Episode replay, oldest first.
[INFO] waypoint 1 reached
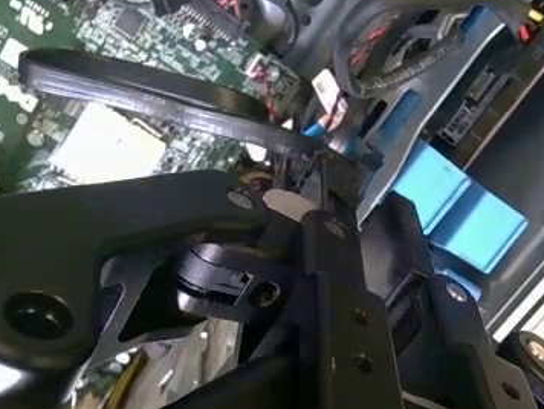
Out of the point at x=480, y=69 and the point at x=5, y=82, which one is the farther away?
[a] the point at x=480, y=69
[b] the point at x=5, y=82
b

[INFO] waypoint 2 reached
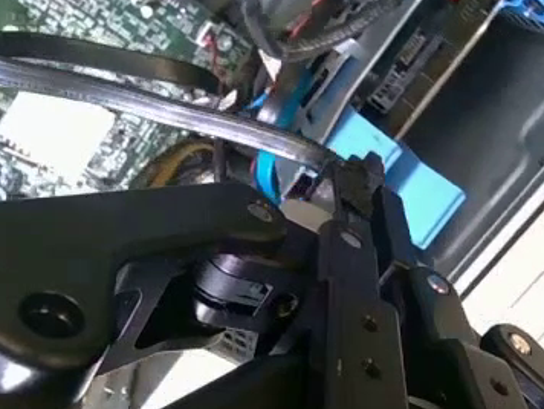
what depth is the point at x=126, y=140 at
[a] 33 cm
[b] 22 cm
a

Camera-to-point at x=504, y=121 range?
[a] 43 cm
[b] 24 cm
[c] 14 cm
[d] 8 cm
b

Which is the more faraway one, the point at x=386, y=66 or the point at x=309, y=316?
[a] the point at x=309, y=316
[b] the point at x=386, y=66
b

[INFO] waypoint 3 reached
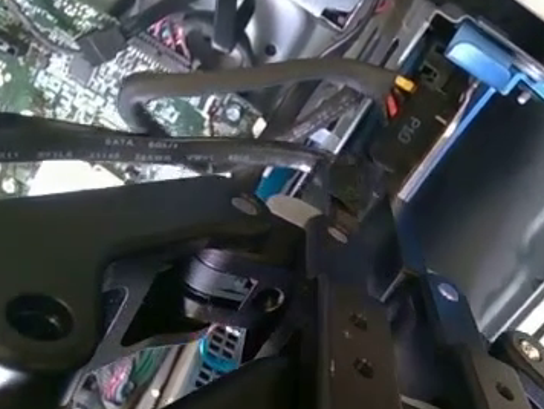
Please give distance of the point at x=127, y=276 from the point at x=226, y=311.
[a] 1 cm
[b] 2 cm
b

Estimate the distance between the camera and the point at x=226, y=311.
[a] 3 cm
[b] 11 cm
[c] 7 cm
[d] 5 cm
b

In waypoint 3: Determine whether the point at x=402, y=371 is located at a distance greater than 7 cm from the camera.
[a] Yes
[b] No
a

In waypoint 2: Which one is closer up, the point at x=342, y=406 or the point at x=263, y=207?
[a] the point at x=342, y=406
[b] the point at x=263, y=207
a

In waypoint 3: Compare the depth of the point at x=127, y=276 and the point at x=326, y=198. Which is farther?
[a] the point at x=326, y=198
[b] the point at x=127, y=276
a

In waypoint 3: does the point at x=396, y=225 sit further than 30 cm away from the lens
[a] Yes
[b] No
b

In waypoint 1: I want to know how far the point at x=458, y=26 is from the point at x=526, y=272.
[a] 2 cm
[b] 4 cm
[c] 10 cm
c

